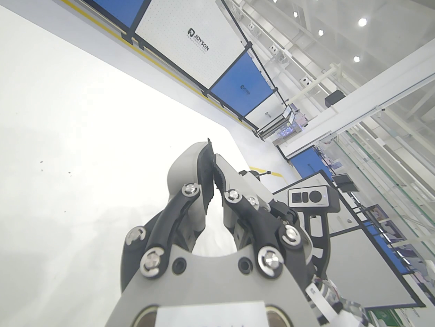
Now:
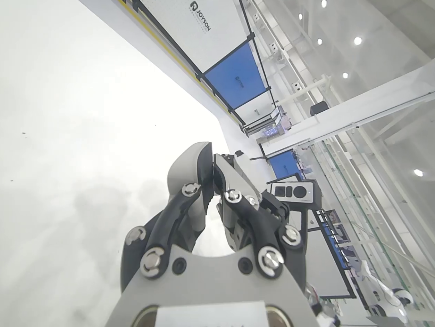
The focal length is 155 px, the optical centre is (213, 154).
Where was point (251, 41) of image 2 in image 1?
[249, 49]
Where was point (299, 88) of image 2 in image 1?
[308, 82]
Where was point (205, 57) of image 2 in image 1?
[208, 75]
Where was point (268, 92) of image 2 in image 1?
[276, 92]
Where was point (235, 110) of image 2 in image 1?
[246, 116]
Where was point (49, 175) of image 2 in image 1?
[86, 205]
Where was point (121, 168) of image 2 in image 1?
[144, 191]
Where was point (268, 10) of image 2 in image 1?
[262, 16]
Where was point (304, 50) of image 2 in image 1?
[306, 44]
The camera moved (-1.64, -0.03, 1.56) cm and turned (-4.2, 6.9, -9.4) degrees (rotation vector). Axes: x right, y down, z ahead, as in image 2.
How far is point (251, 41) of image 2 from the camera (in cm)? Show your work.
Same point in image 1: (249, 49)
Lens distortion: small
With the camera's turn undone = (249, 49) rotated by (4.2, -6.9, 9.4) degrees = (249, 41)
Disparity in x = 249 - 251 = -2 px, too small to triangulate
Depth by eye ≈ 231.4 cm
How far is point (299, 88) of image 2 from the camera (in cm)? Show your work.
Same point in image 1: (308, 82)
Lens distortion: small
With the camera's turn undone = (308, 82) rotated by (4.2, -6.9, 9.4) degrees = (297, 88)
Disparity in x = 297 - 299 = -2 px, too small to triangulate
Depth by eye ≈ 444.5 cm
